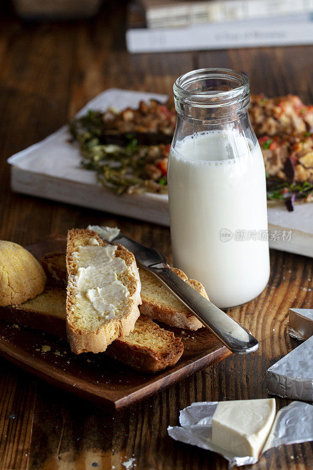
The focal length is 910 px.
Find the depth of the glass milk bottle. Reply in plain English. Along the camera's viewing axis, the glass milk bottle is 53.4 cm out.
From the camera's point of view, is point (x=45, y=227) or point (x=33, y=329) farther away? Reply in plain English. For point (x=33, y=329) versus point (x=45, y=227), the deeper object is point (x=45, y=227).
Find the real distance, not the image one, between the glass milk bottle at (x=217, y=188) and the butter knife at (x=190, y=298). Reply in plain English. The Euclidean distance from the glass milk bottle at (x=217, y=188) to the butter knife at (x=190, y=298) measures 6.7 cm.
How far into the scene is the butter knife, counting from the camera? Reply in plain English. From where the picture was taken, the butter knife is about 52.1 cm away.
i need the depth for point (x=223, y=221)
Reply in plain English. Along the camera's viewing axis, point (x=223, y=221) is 54.4 cm out.
